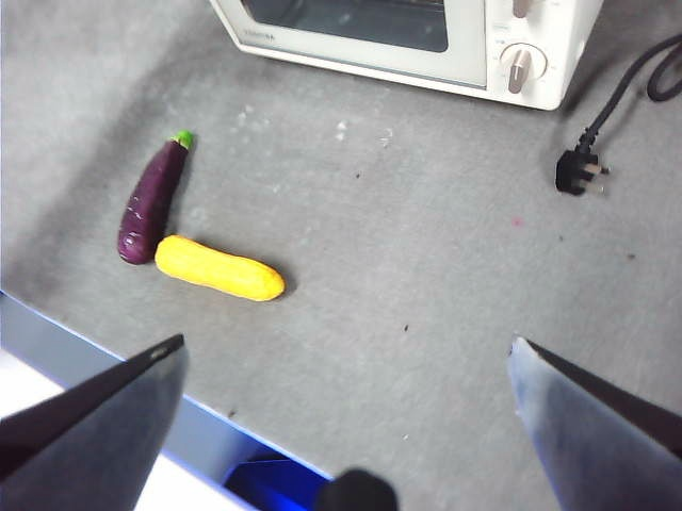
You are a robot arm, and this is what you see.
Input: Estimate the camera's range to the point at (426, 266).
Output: 0.422 m.
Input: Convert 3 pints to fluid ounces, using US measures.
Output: 48 fluid ounces
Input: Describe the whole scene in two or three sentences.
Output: A purple eggplant with a green tip and a yellow, elongated item that looks like corn lie close together on a grey surface. A white Toshiba toaster oven stands at the top, with a black power plug lying to its right. Two gripper fingers reach in from the lower left and lower right, and a blue-edged object is partly visible at the bottom left.
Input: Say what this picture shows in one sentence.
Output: A gripper's view of a grey surface holding a purple eggplant, a yellow corn-like item, a white toaster oven and a loose black plug.
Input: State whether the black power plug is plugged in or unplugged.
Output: Unplugged
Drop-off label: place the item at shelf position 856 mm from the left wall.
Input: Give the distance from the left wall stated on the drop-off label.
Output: 856 mm
